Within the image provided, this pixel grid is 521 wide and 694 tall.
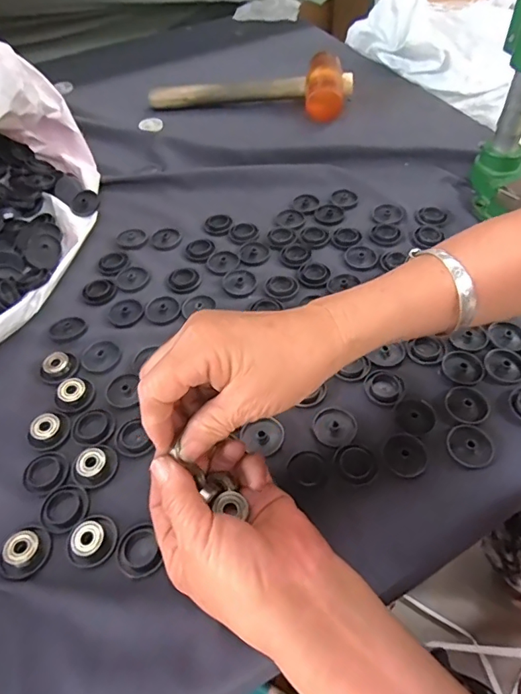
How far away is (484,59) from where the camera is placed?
71.9 cm

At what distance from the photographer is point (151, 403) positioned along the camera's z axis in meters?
0.258

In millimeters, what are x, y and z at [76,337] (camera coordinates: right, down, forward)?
(-173, -10, 453)

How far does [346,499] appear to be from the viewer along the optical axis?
1.109 ft

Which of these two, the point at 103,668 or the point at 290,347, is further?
the point at 103,668

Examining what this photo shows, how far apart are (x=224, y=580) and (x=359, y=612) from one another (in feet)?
0.231

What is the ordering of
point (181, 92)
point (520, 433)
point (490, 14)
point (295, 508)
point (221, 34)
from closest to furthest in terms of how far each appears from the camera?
point (295, 508)
point (520, 433)
point (181, 92)
point (490, 14)
point (221, 34)

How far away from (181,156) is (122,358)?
1.048ft

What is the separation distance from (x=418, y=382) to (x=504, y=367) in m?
0.074

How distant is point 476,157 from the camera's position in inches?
21.97

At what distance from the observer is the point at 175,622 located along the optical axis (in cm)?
30.5

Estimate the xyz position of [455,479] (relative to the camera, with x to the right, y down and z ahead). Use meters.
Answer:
(0.143, 0.097, 0.347)

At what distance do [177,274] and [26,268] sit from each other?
0.487 ft

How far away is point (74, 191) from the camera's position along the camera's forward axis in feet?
1.837

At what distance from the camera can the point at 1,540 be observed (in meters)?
0.338

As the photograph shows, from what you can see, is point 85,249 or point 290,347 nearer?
point 290,347

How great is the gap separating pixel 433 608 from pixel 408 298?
640 millimetres

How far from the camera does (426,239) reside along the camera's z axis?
0.501 metres

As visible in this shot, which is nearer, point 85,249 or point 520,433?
point 520,433

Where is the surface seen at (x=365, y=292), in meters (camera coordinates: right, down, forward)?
(0.062, -0.032, 0.275)

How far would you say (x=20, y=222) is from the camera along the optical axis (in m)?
0.547

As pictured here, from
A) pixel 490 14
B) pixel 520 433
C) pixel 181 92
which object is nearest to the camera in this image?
pixel 520 433

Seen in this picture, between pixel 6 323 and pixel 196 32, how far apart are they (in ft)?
2.629
